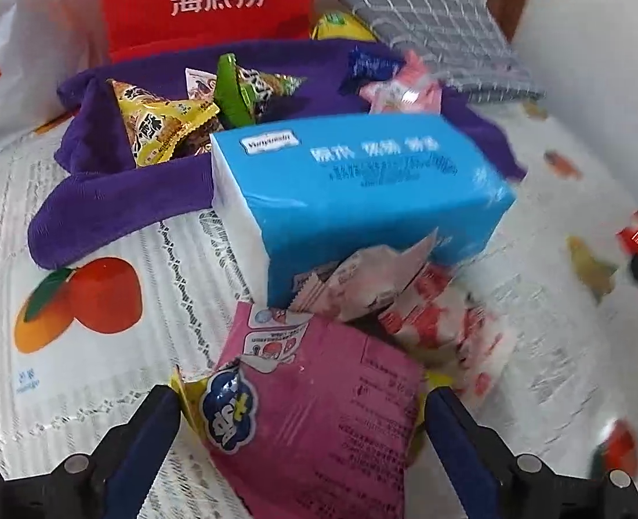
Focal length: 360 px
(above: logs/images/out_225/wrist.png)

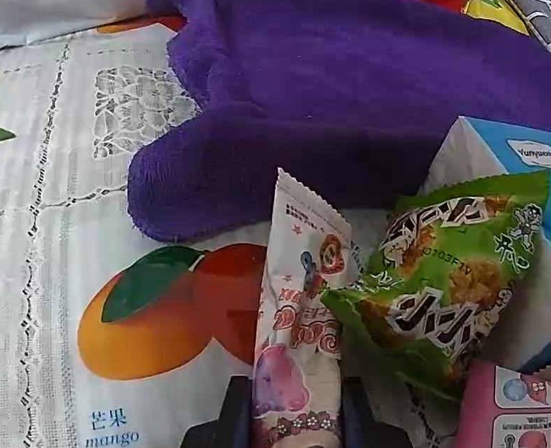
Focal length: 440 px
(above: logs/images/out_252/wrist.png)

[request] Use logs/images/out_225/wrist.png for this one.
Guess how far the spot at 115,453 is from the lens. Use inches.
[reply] Close to 2.6 inches.
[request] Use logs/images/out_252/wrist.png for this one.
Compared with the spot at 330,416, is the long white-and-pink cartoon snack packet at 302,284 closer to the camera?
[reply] No.
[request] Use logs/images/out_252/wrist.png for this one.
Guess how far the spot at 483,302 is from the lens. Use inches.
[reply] Depth: 4.1 inches.
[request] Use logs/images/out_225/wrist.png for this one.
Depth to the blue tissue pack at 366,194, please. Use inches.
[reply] It's 6.0 inches away.
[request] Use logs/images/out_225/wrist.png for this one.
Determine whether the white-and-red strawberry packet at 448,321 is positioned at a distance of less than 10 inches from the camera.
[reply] Yes.
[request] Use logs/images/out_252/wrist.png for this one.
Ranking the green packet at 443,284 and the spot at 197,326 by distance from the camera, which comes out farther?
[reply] That's the spot at 197,326.
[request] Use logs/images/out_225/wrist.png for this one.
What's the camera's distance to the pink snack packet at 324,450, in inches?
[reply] The pink snack packet at 324,450 sits about 3.7 inches away.
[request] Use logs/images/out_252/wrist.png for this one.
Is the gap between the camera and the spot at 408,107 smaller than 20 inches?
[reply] Yes.
